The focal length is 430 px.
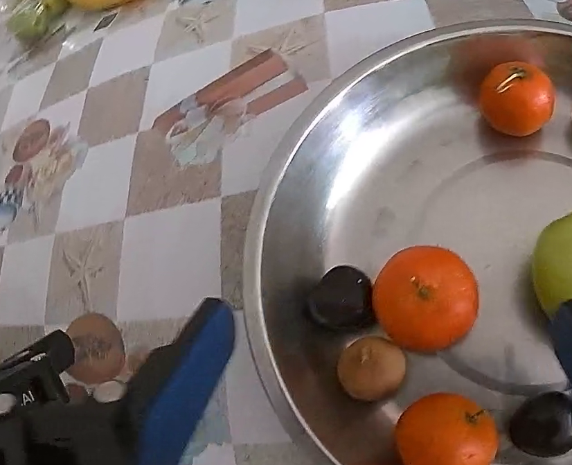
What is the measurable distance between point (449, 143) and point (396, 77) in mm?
41

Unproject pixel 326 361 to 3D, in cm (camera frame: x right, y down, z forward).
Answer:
(1.5, 5.2, 16.6)

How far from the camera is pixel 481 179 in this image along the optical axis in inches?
7.14

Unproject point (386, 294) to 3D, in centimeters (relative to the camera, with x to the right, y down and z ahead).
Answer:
(3.5, 2.3, 14.9)

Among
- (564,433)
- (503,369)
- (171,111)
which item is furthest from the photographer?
(171,111)

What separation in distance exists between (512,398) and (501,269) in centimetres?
5.6

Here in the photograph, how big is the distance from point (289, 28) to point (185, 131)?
95 millimetres

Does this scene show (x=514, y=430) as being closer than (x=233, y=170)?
Yes

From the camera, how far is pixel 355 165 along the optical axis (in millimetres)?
197

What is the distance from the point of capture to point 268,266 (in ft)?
0.554

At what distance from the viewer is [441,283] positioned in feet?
0.459

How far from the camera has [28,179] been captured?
29.8 centimetres

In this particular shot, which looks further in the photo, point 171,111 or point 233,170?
point 171,111

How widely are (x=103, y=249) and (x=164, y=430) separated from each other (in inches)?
7.27

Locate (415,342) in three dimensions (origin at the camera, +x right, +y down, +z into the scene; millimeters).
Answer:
(45, 41, 145)

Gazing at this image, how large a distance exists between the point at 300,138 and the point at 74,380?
0.186 m

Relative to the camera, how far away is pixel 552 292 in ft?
0.439

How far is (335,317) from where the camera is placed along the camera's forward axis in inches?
6.50

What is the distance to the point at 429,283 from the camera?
141 millimetres

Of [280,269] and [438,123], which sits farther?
[438,123]

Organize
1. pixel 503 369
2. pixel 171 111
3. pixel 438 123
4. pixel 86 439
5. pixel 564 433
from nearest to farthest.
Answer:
pixel 86 439
pixel 564 433
pixel 503 369
pixel 438 123
pixel 171 111

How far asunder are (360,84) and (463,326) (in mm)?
116

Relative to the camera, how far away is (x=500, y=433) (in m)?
0.140
